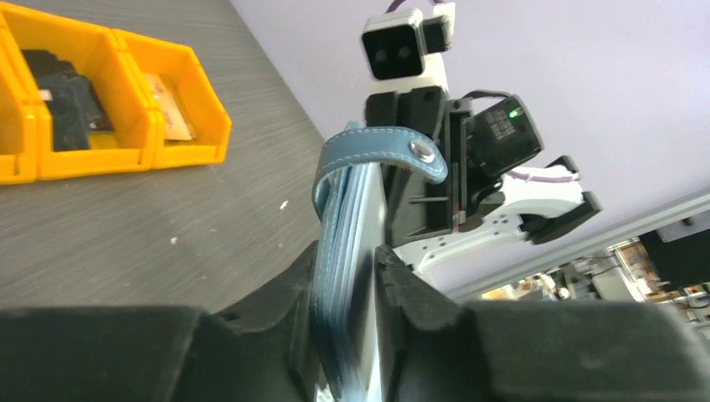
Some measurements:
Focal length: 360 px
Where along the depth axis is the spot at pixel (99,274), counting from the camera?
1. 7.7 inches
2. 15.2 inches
2. 15.2 inches
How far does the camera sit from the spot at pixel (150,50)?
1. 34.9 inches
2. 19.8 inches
2. 19.8 inches
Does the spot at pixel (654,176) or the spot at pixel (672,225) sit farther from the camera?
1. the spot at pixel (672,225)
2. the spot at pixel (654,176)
1. the spot at pixel (672,225)
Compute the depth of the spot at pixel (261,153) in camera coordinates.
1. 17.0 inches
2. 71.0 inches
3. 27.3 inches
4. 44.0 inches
3. 27.3 inches
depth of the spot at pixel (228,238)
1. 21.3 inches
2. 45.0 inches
1. 21.3 inches
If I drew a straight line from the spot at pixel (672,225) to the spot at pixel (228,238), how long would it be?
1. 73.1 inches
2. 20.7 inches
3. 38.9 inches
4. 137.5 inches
3. 38.9 inches
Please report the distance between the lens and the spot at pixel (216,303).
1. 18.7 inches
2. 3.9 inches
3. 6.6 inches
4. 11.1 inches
1. 18.7 inches
